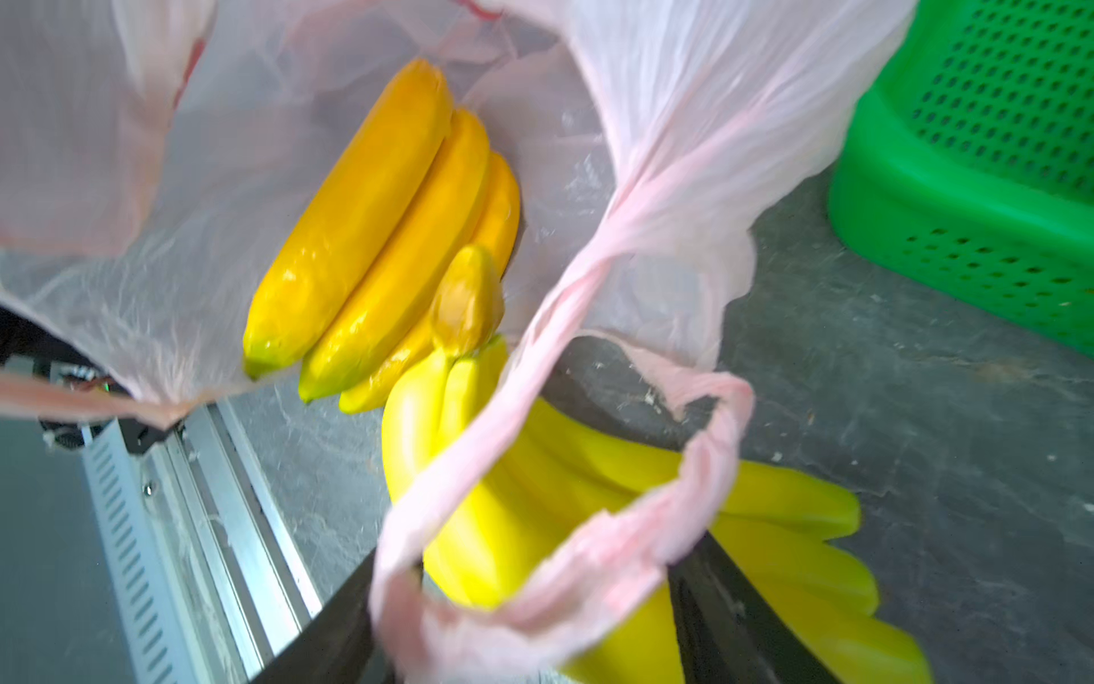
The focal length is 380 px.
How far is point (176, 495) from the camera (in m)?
0.282
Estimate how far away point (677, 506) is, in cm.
8.3
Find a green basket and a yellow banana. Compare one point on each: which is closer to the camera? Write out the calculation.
Green basket: pixel (963, 198), depth ≈ 11.4 cm
Yellow banana: pixel (343, 229), depth ≈ 18.4 cm
Comparison: 11.4 < 18.4
Closer to the camera: green basket
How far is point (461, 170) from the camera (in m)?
0.214
